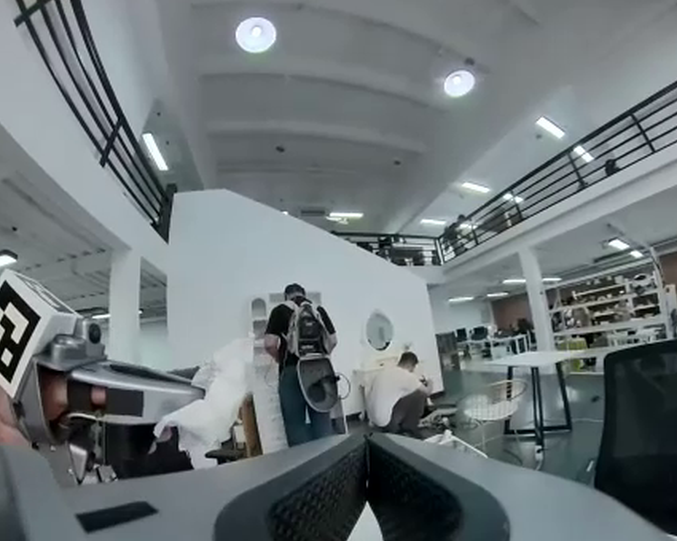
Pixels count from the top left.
Looking at this photo, what's the depth of point [579, 323] (m)?
3.11 meters
I want to know how far point [493, 319] is from the camera. I need it in m.
7.49 meters
Report the depth value at point [391, 101]. I need it in m.
4.89 meters
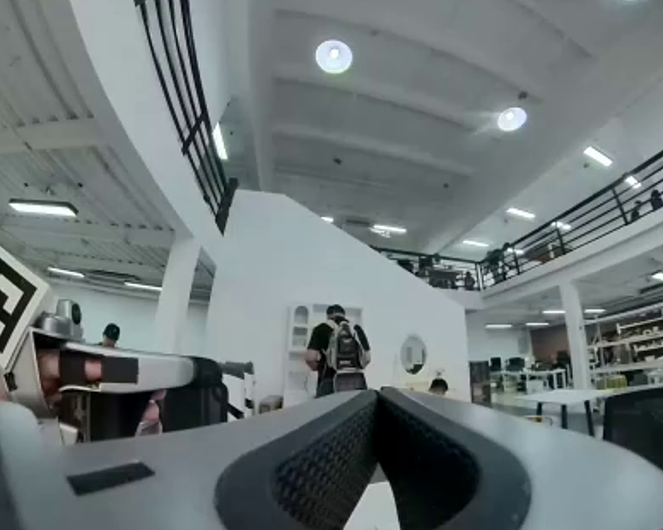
Looking at this photo, what's the depth of point [540, 81] (m)?
3.23 meters
I want to know how far point [469, 199] is from the camera. I need it in m.
6.52 meters
Report the depth value at point [277, 383]. I need it in m.
3.10 meters
